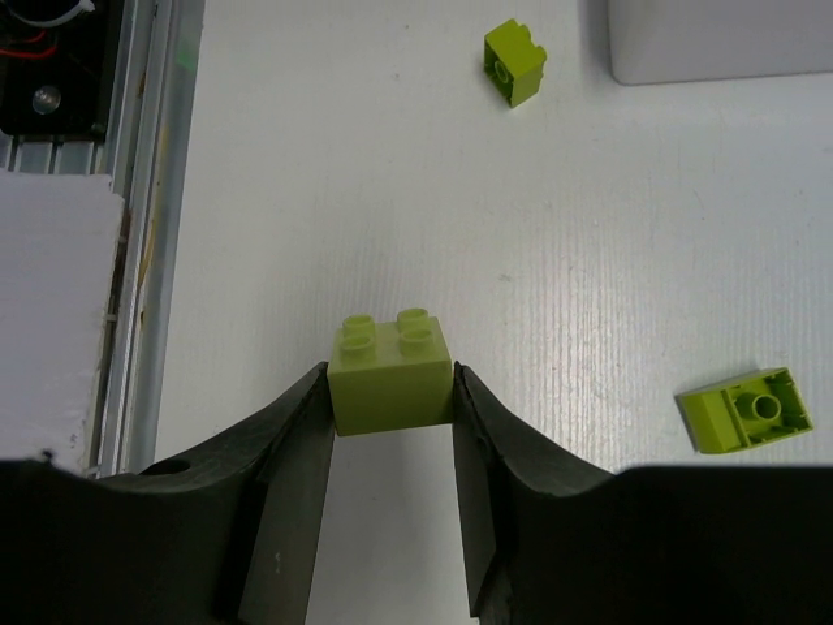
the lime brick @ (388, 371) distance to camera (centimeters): 12.7
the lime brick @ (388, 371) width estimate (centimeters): 3.0
